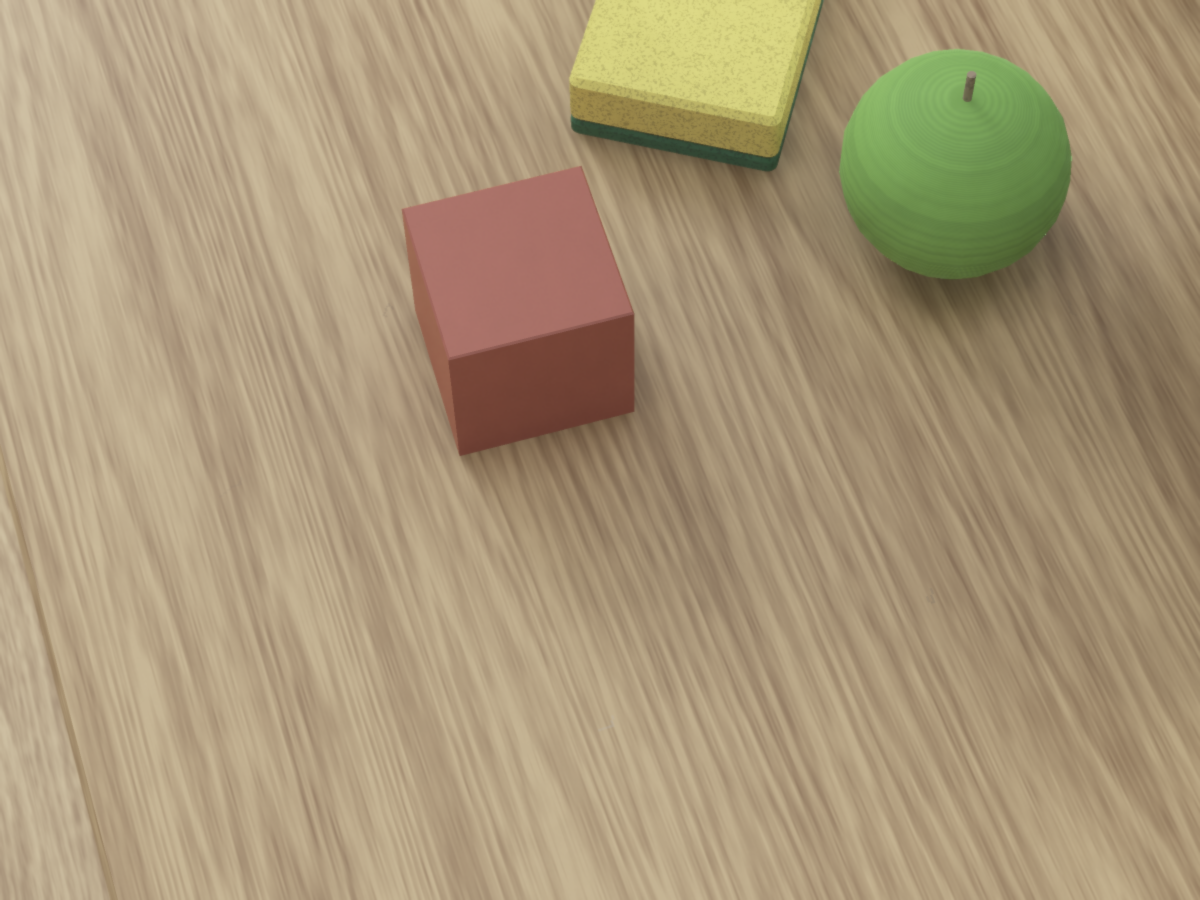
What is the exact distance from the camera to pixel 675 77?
2.355 feet

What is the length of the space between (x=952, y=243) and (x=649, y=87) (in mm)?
103

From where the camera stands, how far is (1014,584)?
661 mm

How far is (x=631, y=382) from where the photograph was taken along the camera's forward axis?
2.216 ft

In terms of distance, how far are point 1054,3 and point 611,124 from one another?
0.146 meters

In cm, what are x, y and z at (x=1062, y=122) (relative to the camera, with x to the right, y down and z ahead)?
(12.7, -9.0, 68.5)

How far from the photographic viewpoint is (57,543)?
671 mm

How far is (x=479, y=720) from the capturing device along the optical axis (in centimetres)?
64.3

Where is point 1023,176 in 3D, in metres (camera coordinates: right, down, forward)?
(0.114, -0.073, 0.668)

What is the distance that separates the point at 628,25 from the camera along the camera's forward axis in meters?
0.728

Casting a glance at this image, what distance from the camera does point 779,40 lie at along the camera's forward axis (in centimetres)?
72.4

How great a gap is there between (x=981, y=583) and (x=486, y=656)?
0.436ft

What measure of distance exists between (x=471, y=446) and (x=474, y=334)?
0.153 feet

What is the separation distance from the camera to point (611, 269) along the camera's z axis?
0.653 m

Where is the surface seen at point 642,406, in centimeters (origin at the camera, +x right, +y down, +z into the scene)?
(1.2, -1.2, 69.1)

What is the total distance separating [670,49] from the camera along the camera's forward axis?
0.723 m

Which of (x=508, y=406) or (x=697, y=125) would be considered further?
(x=697, y=125)

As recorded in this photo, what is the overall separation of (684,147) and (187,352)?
156 mm

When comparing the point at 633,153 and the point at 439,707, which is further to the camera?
the point at 633,153

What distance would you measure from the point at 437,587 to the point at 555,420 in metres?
0.057

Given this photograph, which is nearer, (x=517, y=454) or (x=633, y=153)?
(x=517, y=454)
